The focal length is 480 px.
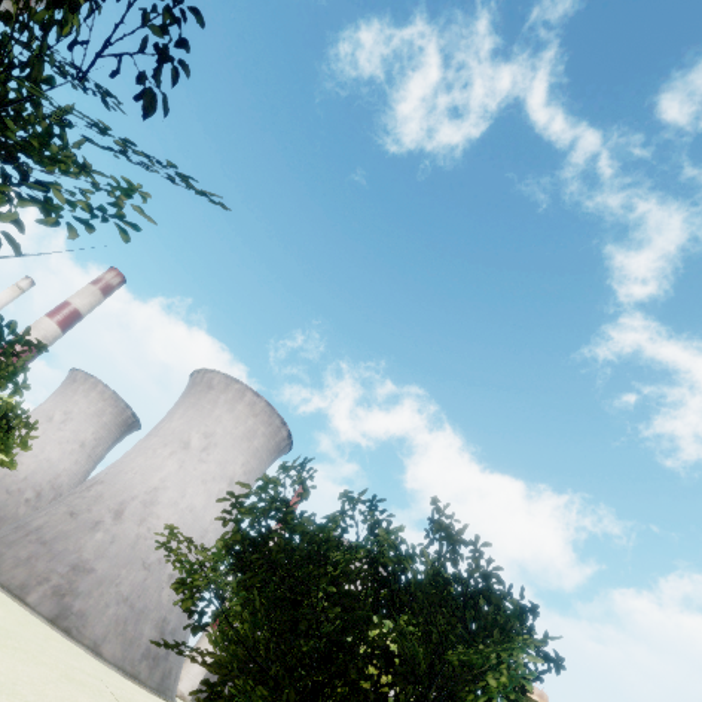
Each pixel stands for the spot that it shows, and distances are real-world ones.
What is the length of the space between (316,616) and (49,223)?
5.81 m

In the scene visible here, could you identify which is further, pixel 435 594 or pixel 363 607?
pixel 363 607

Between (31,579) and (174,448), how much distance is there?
1029 inches

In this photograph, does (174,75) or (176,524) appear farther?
(176,524)

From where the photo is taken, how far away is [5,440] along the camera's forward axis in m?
9.69

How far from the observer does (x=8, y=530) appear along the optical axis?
63651 millimetres

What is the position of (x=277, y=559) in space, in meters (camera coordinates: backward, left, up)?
(-8.20, 1.31, -3.73)

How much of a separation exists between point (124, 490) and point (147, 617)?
18.4 m

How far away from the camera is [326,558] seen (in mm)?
7938

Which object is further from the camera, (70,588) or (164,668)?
(164,668)

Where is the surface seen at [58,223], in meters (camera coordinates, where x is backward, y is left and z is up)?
(-3.57, 2.24, 0.96)

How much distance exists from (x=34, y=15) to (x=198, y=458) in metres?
79.2

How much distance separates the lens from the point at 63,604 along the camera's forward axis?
5493 cm

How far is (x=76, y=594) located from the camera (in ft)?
185

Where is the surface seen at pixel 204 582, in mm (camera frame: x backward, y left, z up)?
(-9561, 3055, -4854)

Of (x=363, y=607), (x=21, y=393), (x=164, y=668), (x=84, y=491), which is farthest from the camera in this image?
(x=84, y=491)

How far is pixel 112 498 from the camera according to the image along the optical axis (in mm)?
67969

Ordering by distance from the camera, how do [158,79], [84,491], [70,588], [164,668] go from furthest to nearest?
[84,491] > [164,668] > [70,588] > [158,79]

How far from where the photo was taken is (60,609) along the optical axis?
54.4 metres

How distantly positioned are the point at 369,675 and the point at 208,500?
244 feet

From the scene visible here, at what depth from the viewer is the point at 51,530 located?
62.3m

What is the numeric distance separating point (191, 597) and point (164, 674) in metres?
68.4

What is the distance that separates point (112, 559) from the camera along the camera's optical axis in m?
61.5
